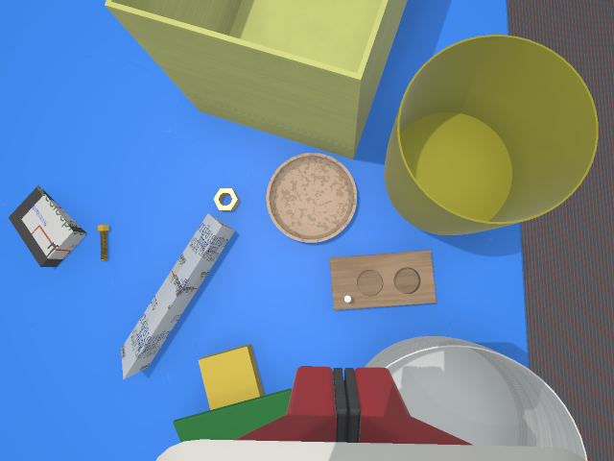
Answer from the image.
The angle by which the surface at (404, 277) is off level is 0°.
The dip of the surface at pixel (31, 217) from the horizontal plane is 17°.
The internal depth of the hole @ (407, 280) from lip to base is 11 mm.
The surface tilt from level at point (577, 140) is 90°.
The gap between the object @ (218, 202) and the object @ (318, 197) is 27 mm.
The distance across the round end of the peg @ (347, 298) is 6 mm.
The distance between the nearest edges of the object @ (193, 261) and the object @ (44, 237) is 89 mm.
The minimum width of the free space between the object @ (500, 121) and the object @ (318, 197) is 26 mm.
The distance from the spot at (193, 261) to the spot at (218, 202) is 61 mm.
